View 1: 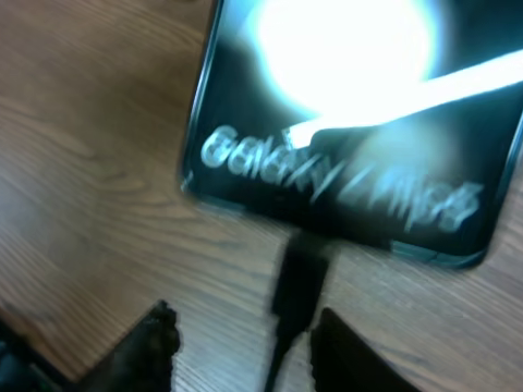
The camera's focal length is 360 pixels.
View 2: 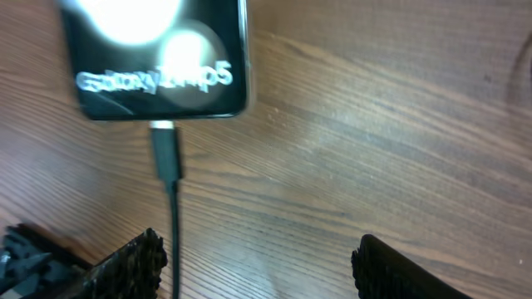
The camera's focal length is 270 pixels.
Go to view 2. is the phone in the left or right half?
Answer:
left
